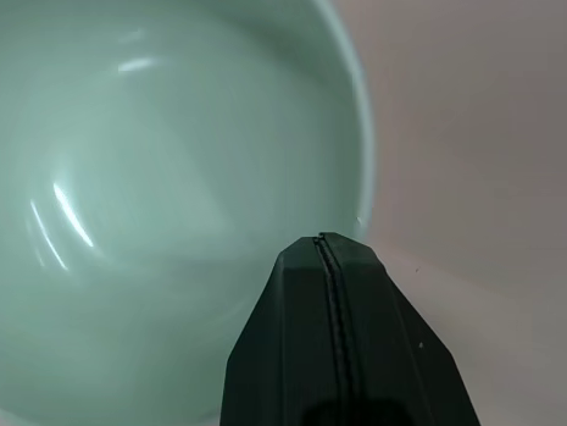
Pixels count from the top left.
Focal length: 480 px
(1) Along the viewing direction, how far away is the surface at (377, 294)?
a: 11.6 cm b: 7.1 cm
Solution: b: 7.1 cm
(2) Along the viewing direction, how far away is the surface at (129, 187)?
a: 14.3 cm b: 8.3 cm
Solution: a: 14.3 cm
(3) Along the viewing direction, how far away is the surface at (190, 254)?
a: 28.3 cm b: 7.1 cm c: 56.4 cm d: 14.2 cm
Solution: d: 14.2 cm
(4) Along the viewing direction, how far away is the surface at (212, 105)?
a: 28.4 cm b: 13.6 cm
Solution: b: 13.6 cm
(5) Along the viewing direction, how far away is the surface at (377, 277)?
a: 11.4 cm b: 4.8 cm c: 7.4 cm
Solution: c: 7.4 cm
